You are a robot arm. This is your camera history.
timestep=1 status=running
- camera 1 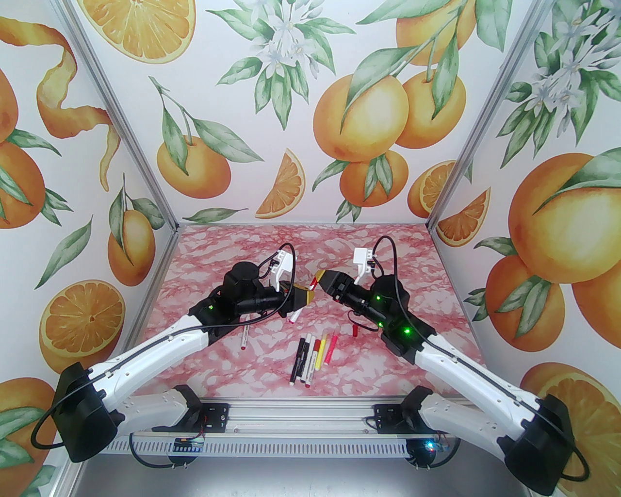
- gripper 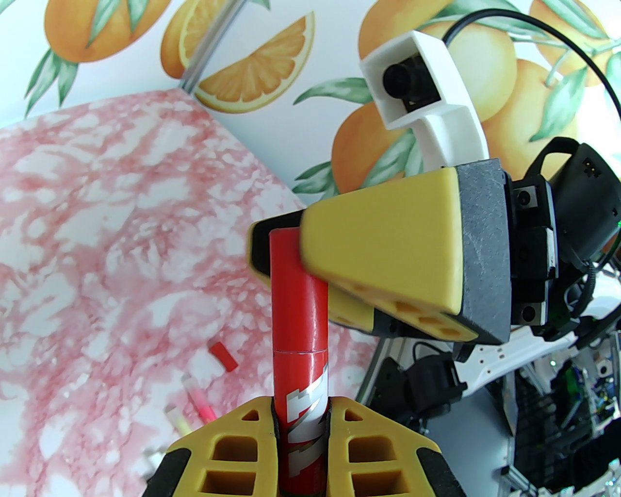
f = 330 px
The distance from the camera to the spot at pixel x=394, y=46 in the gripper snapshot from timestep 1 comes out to 5.0 inches.
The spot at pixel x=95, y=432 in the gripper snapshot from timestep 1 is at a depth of 9.0 inches.
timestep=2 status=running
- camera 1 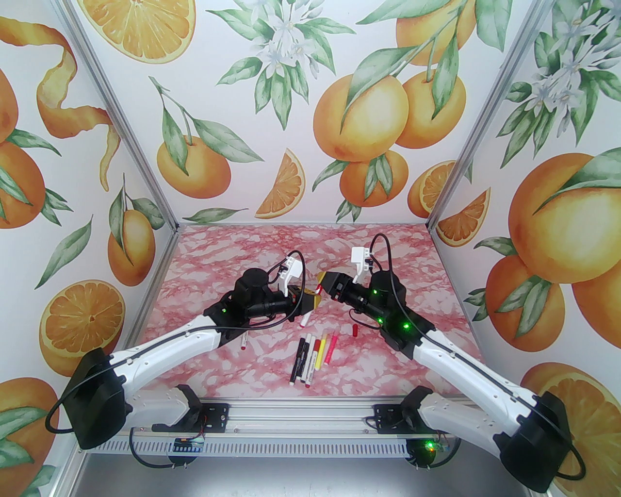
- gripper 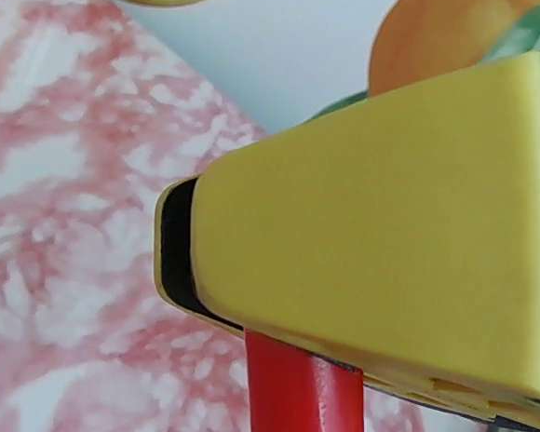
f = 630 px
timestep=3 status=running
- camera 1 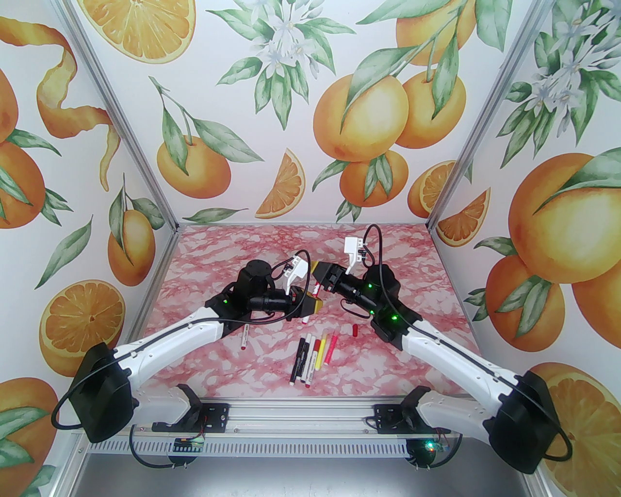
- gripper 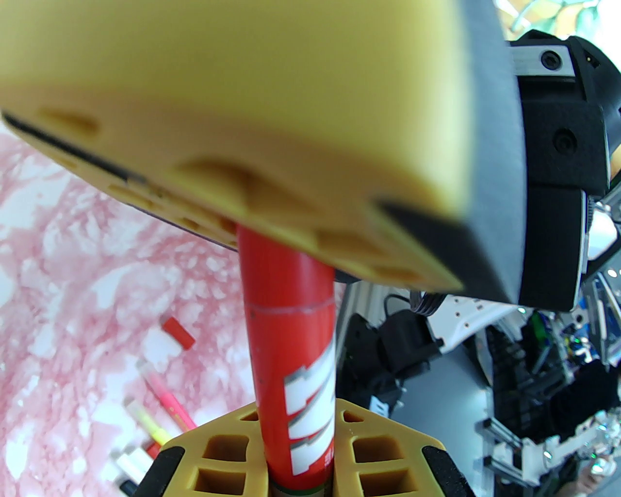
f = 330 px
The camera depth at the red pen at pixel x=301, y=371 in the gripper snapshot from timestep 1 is 3.1 inches.
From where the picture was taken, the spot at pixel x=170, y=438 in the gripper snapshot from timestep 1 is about 10.8 inches away.
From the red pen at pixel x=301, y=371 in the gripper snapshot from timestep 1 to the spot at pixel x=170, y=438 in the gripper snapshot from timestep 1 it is 11.4 inches.
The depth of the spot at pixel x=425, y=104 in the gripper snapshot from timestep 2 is 2.4 inches.
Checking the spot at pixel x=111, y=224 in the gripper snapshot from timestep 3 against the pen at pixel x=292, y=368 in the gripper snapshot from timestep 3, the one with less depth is the pen at pixel x=292, y=368 in the gripper snapshot from timestep 3.
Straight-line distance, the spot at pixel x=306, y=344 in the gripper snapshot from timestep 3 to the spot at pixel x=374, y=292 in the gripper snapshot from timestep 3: 23.7 inches.
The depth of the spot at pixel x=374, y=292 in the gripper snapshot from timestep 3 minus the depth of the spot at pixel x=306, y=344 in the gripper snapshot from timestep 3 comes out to 22.9 inches.
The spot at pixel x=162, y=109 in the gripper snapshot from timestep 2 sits 23.5 inches from the camera.
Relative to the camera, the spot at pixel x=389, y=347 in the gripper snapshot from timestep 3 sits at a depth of 16.1 inches.
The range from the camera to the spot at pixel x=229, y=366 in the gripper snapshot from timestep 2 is 16.9 inches.
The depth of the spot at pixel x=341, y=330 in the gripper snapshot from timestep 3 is 19.9 inches.
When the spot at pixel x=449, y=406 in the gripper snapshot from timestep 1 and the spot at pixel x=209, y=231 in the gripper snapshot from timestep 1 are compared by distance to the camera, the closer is the spot at pixel x=449, y=406 in the gripper snapshot from timestep 1.
